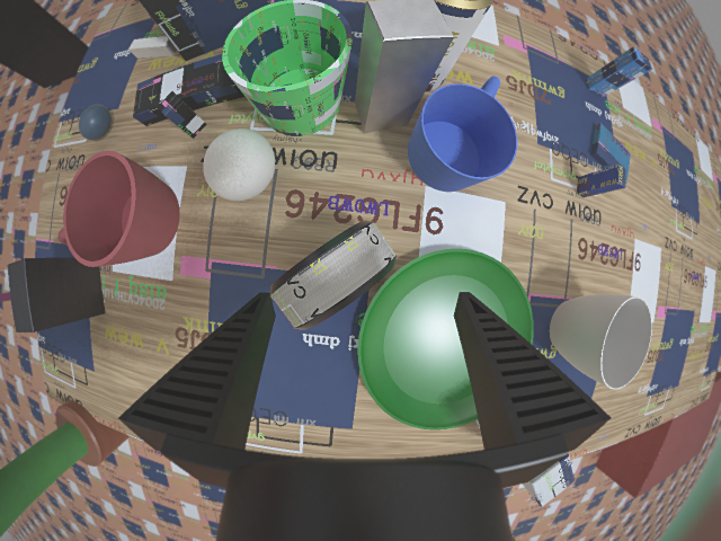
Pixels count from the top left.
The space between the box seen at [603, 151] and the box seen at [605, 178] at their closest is 39 mm.
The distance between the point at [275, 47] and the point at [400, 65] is 121 mm.
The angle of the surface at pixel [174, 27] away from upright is 0 degrees.
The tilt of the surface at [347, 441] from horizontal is 0 degrees.
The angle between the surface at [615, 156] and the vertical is 90 degrees.
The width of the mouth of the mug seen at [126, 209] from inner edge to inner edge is 78 mm.
